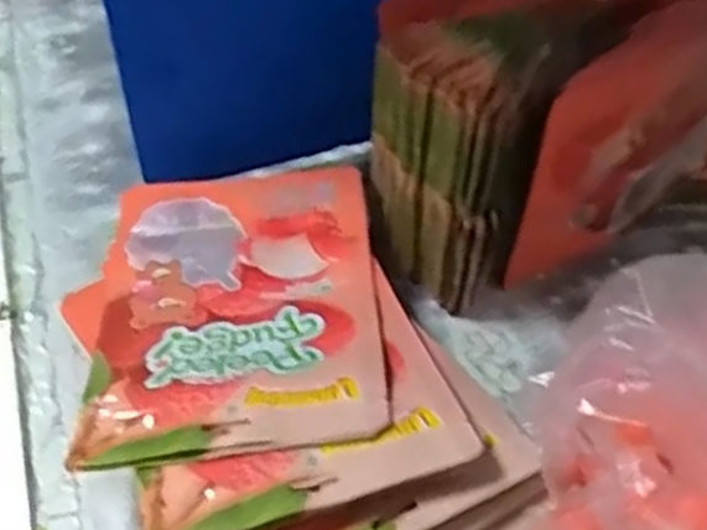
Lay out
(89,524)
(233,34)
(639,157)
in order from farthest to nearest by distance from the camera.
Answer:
(233,34)
(639,157)
(89,524)

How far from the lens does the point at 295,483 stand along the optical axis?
15.69 inches

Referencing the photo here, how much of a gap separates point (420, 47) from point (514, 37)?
0.051 metres

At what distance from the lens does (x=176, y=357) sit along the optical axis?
481 millimetres

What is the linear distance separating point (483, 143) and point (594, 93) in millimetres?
67

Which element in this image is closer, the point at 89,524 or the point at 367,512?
the point at 367,512

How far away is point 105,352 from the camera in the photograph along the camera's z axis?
1.588 ft

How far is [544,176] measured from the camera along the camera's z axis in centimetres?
49.1

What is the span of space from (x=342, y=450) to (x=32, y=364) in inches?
9.00

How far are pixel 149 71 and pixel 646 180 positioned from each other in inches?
12.66

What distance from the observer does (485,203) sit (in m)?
0.490

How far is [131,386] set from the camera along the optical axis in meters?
0.461

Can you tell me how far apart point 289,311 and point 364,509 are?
136mm

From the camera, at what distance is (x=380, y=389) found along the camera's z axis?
1.433ft

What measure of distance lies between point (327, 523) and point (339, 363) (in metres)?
0.086

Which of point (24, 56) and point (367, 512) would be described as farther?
point (24, 56)

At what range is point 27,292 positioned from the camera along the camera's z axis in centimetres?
57.6

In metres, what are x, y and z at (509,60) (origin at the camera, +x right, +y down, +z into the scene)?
(0.083, -0.109, 0.471)

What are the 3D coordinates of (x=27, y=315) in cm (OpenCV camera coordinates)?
(-21.0, 3.2, 56.2)

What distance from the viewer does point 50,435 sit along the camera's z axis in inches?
19.52

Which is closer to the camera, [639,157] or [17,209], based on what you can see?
[639,157]

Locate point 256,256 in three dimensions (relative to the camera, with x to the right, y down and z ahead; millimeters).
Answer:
(-59, -5, 540)

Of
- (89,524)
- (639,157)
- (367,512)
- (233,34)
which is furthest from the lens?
(233,34)
